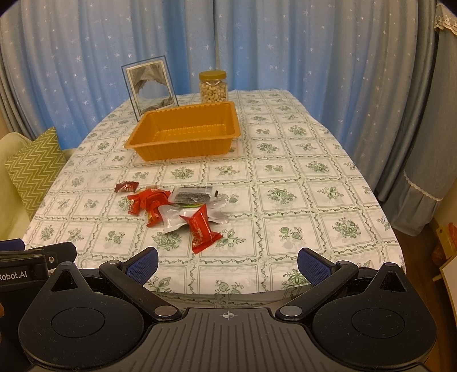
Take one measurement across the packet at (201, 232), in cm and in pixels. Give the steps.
Real size ≈ 5.5 cm
Opposite edges: (193, 214), (208, 246)
Size in pixels = √((208 − 193)² + (246 − 214)²) = 35 px
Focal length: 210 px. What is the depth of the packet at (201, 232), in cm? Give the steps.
Distance = focal length × real size ÷ size in pixels = 210 × 5.5 ÷ 35 = 33.0 cm
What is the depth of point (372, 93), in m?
0.951
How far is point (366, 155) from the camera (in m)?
1.237
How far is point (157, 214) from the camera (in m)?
0.358
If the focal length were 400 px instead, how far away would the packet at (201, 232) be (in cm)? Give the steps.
Distance = focal length × real size ÷ size in pixels = 400 × 5.5 ÷ 35 = 62.9 cm
